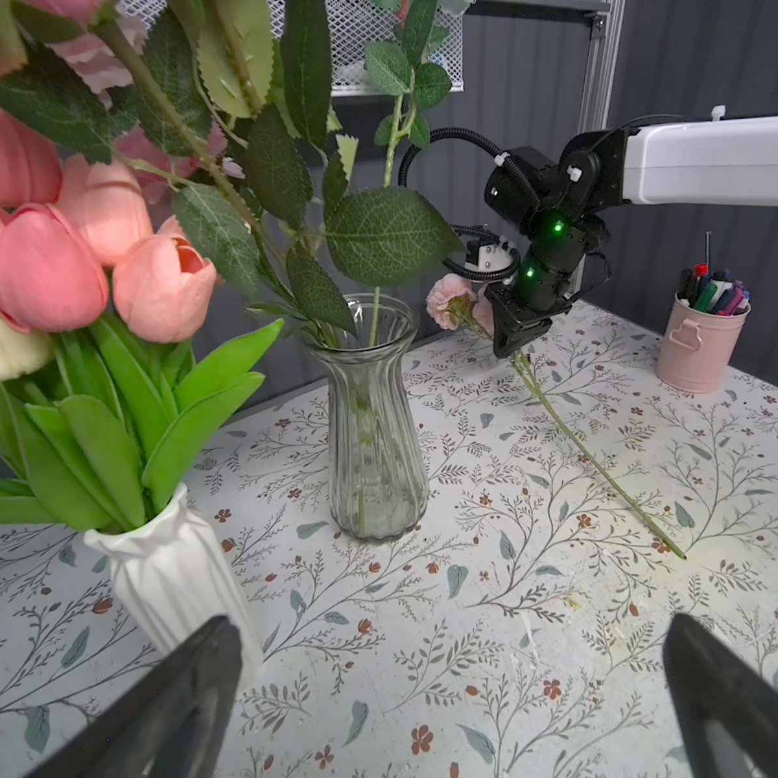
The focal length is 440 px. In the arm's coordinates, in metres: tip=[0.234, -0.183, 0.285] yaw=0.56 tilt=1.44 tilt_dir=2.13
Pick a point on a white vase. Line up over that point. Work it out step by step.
White vase: at (172, 576)
Going straight down, the gripper lands: below the picture
Error right in the picture: about -0.164 m
Error up in the picture: about 0.102 m
Picture right, in the arm's axes = (cos(yaw), sin(yaw)) = (cos(0.56), sin(0.56)) = (0.847, 0.531)
Picture up, in the arm's axes = (-sin(yaw), cos(yaw)) = (-0.531, 0.847)
Move = error right * picture right + error up * picture up = -0.164 * (0.847, 0.531) + 0.102 * (-0.531, 0.847) = (-0.193, -0.001) m
New position = tip + move = (0.234, -0.183) + (-0.193, -0.001) = (0.041, -0.184) m
Distance to move = sqrt((-0.193)^2 + (-0.001)^2) = 0.193 m
Lined up to begin with (within 0.02 m)? 0.193 >= 0.02, so no
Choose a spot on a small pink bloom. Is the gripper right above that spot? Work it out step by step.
Small pink bloom: at (164, 277)
Going straight down, the gripper lands: below the picture
Error right in the picture: about -0.112 m
Error up in the picture: about 0.115 m
Picture right, in the arm's axes = (cos(yaw), sin(yaw)) = (cos(0.56), sin(0.56)) = (0.847, 0.531)
Picture up, in the arm's axes = (-sin(yaw), cos(yaw)) = (-0.531, 0.847)
Move = error right * picture right + error up * picture up = -0.112 * (0.847, 0.531) + 0.115 * (-0.531, 0.847) = (-0.156, 0.038) m
New position = tip + move = (0.234, -0.183) + (-0.156, 0.038) = (0.078, -0.145) m
Distance to move = sqrt((-0.156)^2 + 0.038^2) = 0.161 m
Lined up (within 0.02 m)? 0.161 >= 0.02, so no
